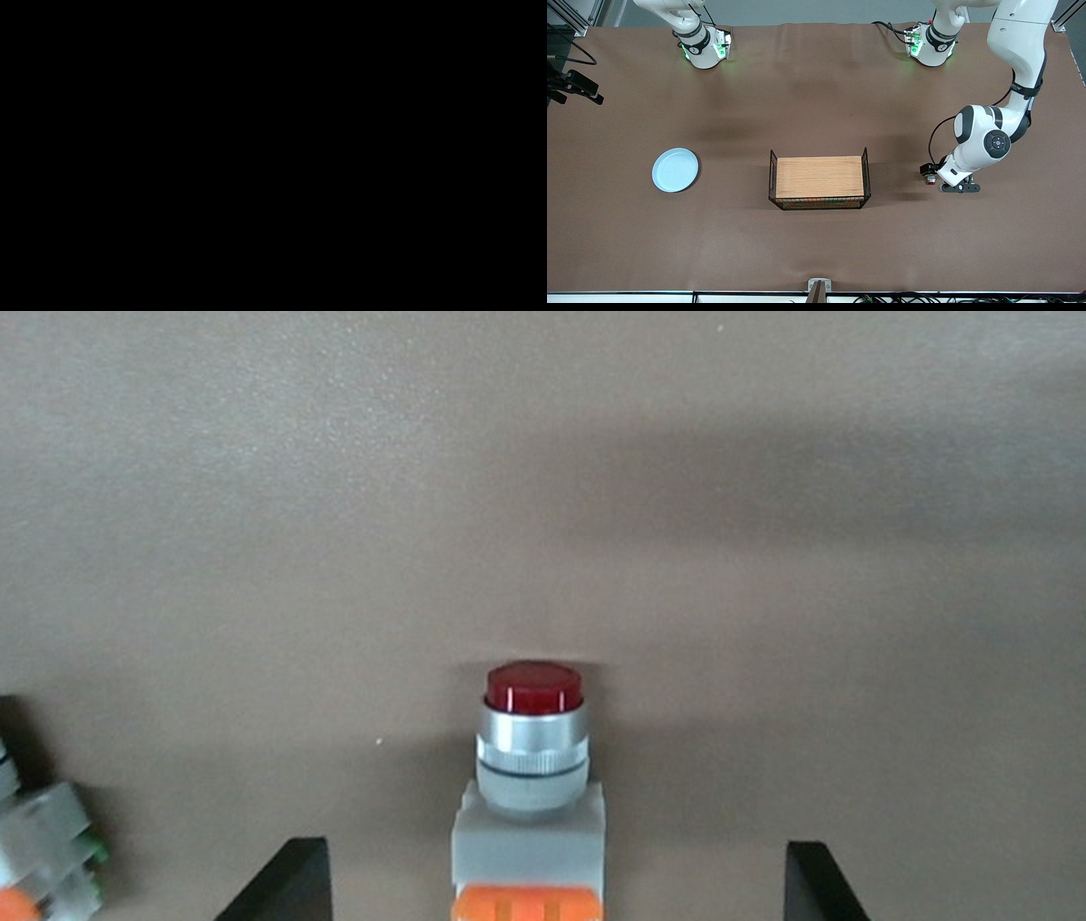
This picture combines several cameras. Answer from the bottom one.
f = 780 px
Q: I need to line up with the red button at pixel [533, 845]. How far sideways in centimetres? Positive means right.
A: -0.7
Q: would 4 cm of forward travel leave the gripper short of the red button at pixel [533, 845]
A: no
